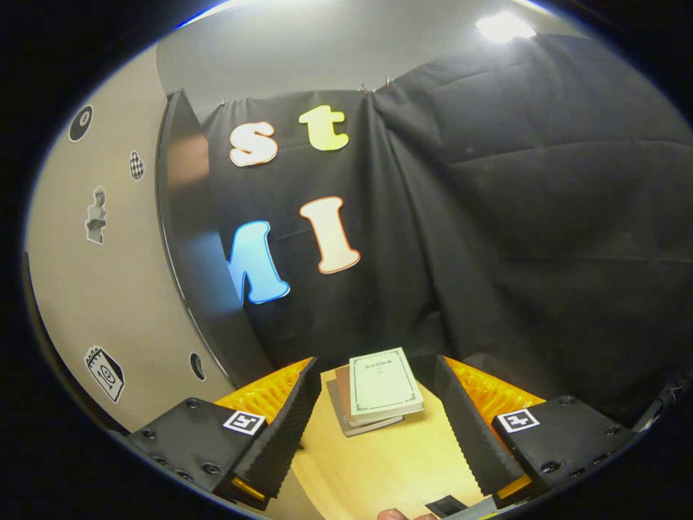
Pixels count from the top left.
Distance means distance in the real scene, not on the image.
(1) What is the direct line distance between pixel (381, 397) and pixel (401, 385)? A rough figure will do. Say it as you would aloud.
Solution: Six centimetres
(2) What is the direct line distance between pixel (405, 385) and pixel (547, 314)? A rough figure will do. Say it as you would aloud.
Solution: Forty-seven centimetres
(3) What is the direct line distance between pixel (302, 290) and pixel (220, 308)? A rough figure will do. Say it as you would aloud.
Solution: Forty-three centimetres
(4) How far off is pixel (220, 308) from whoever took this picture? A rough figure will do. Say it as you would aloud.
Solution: Forty-four centimetres
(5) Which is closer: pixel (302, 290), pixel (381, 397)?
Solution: Pixel (381, 397)
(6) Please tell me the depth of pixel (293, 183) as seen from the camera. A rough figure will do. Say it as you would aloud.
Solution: Eighty-eight centimetres
